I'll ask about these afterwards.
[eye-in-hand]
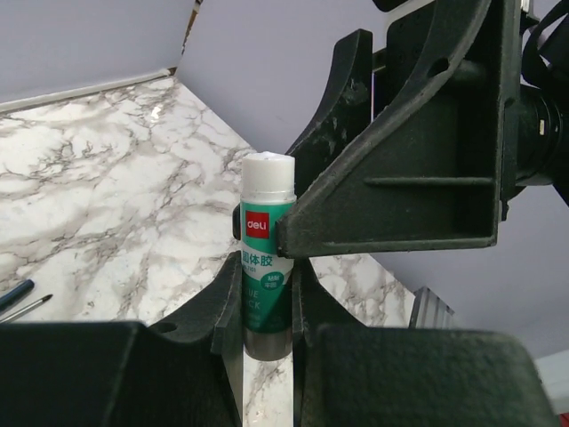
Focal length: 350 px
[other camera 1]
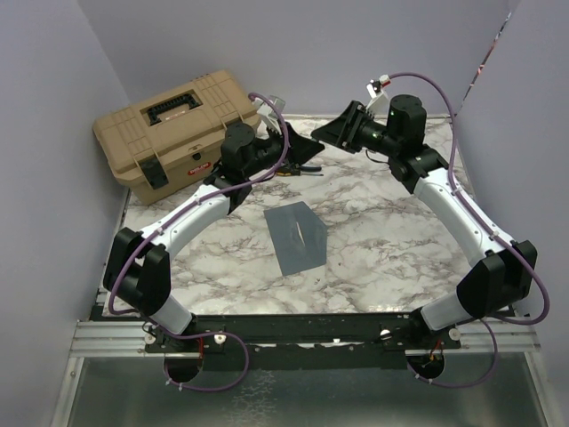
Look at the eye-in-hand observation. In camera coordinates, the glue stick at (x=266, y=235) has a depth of 11 centimetres.
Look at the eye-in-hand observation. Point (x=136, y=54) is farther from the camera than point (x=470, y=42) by 55 centimetres.
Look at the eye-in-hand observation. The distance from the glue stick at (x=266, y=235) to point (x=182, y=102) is 68 centimetres.
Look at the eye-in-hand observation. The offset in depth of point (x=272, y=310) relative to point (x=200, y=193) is -47 centimetres.
